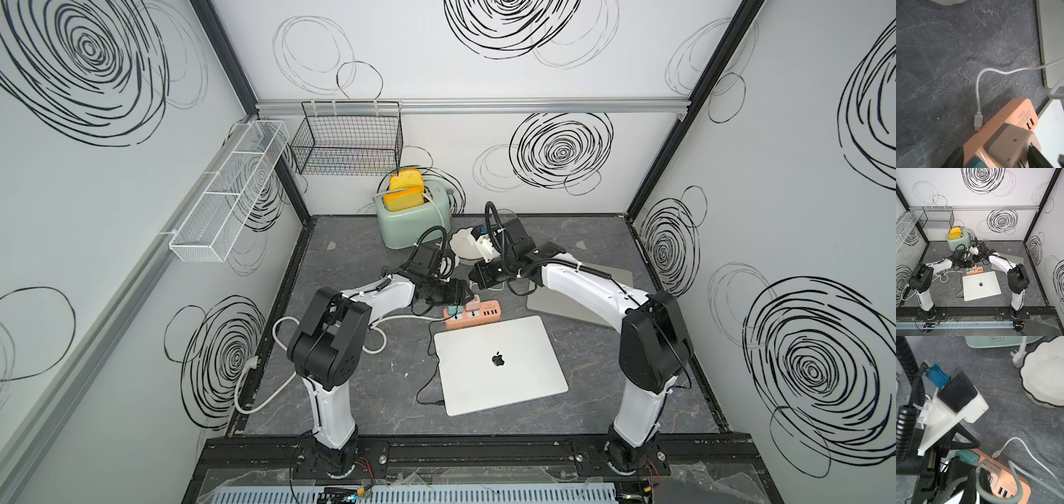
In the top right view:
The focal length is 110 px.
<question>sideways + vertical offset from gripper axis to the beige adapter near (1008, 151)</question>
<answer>Lining up the fingers on the beige adapter near (1008, 151) means moving them 1.2 cm right and 0.2 cm down.</answer>
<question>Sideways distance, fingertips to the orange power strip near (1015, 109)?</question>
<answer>For the fingers to line up with the orange power strip near (1015, 109), the hand should shift 2.9 cm right.</answer>
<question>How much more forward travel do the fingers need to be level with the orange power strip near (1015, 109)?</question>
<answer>The orange power strip near (1015, 109) lies ahead of the gripper tips, along the gripper axis, by 6.3 cm.</answer>
